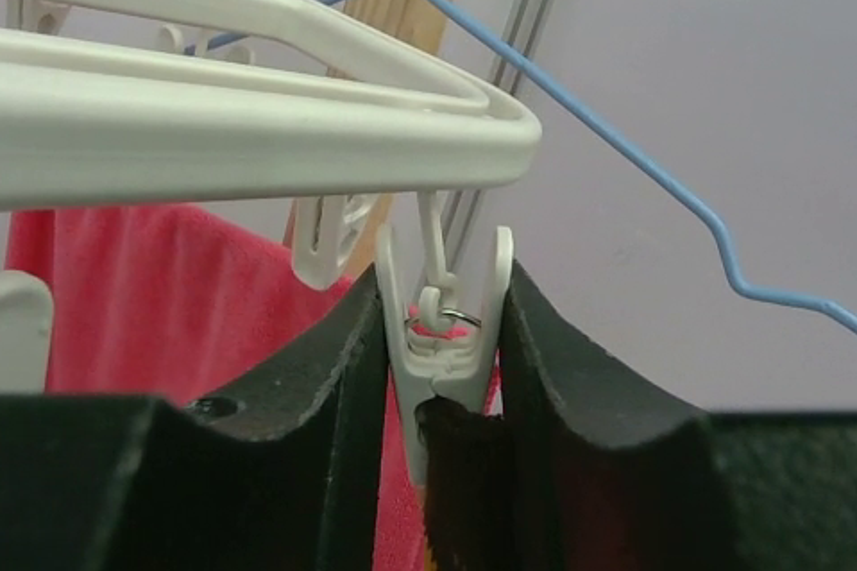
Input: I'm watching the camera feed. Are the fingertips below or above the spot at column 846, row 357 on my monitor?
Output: above
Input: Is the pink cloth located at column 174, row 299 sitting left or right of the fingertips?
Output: left
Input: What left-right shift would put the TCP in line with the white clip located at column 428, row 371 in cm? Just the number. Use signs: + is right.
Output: -0.2
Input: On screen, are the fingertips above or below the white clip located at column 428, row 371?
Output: above
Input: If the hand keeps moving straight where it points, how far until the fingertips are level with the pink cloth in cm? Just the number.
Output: 7.4
